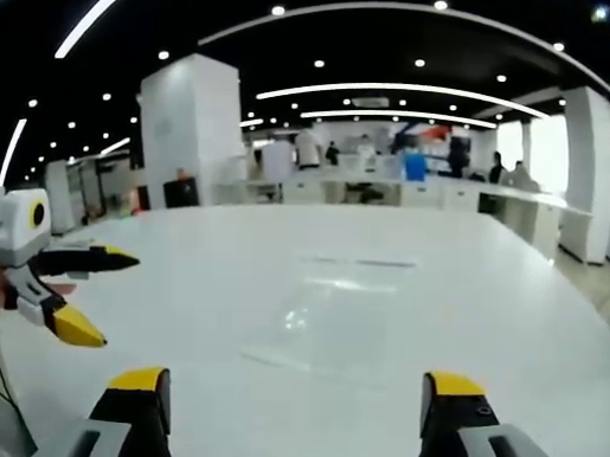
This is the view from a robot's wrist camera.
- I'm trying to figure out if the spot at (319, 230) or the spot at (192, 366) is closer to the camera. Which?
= spot at (192, 366)
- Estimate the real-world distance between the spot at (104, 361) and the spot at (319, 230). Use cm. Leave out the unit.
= 66.4
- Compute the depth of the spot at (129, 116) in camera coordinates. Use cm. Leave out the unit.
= 376.8
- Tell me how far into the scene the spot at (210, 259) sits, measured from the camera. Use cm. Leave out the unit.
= 57.8
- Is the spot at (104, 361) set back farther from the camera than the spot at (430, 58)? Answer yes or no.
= No
